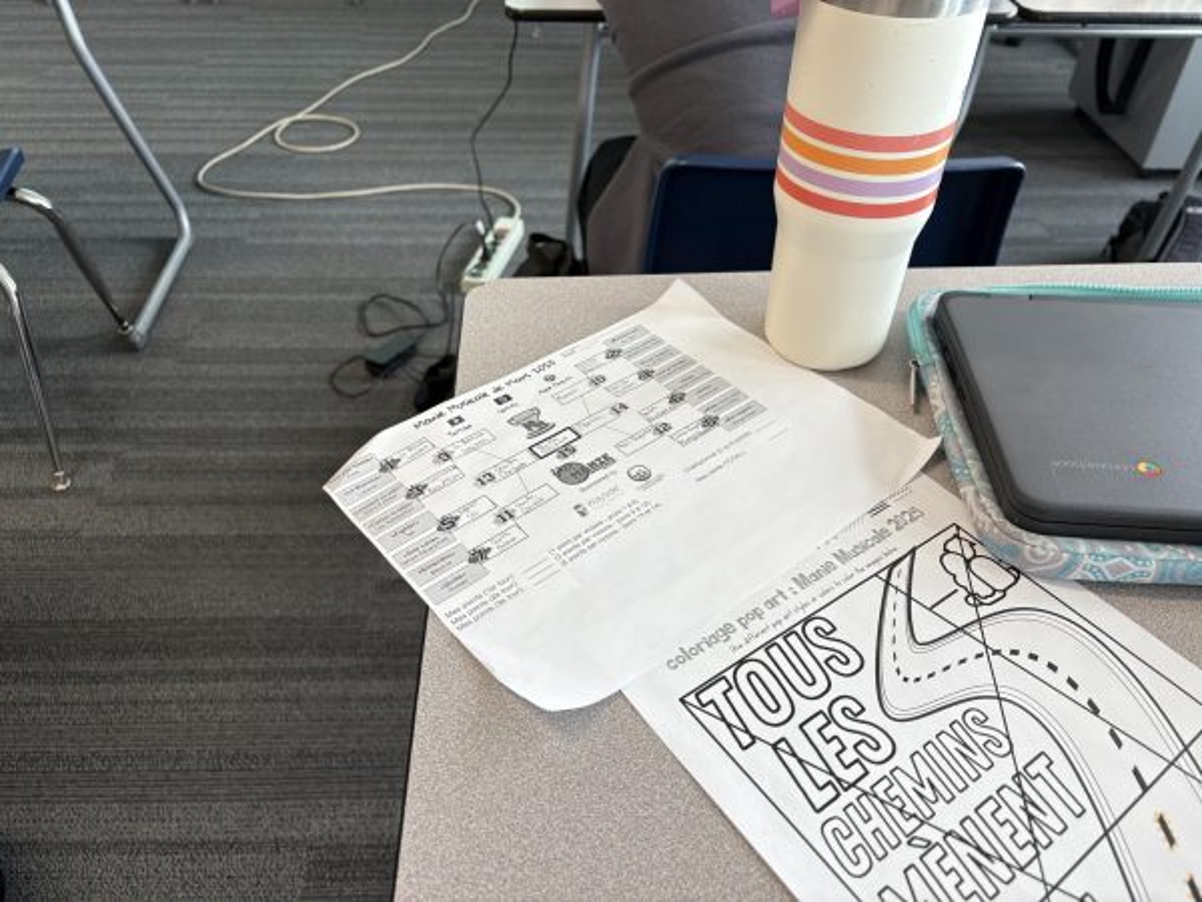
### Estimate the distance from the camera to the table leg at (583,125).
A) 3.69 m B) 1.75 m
B

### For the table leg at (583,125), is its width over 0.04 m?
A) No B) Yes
A

